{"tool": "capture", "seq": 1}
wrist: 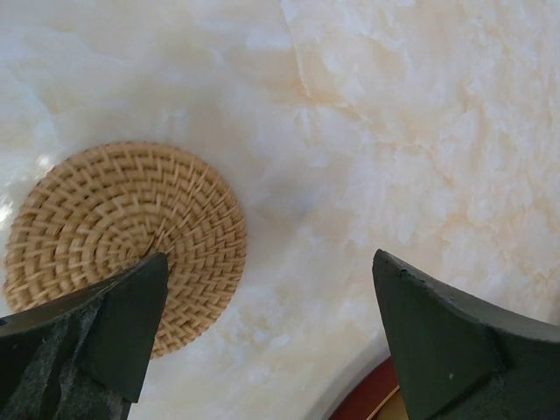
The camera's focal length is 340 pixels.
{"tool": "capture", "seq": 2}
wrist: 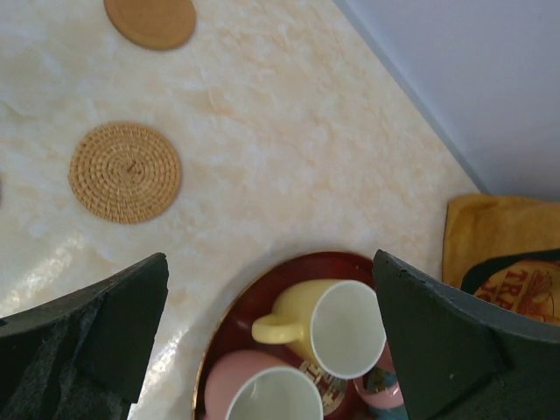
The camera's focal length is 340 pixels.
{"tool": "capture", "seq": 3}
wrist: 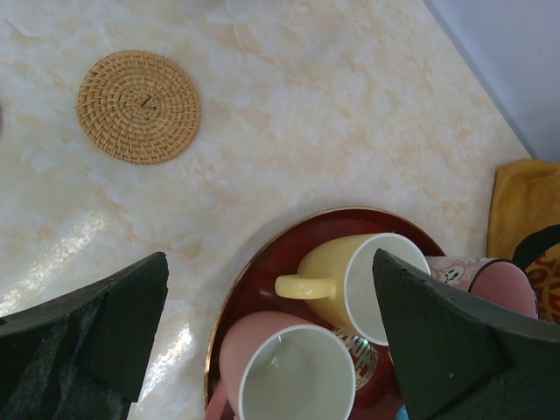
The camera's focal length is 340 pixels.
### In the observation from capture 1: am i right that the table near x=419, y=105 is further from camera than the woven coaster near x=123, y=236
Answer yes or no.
Yes.

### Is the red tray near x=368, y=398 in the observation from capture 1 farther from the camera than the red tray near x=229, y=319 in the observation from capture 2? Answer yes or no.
No.

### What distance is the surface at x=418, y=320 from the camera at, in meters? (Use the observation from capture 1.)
~0.102 meters.

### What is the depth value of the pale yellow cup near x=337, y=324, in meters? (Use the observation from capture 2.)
~0.336 meters.

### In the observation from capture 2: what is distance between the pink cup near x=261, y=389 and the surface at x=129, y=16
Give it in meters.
~0.398 meters.

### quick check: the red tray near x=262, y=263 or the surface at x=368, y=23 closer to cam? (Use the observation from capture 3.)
The red tray near x=262, y=263.

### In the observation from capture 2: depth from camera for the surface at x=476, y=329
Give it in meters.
~0.073 meters.

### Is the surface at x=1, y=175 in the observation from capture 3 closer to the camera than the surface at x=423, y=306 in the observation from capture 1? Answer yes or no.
No.

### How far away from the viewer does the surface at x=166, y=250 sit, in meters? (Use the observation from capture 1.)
~0.153 meters.

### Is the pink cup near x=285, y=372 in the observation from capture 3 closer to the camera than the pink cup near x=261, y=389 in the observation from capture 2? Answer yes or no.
Yes.

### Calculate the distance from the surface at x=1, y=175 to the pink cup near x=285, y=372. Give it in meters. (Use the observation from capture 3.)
~0.269 meters.

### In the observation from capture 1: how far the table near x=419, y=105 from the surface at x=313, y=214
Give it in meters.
~0.103 meters.

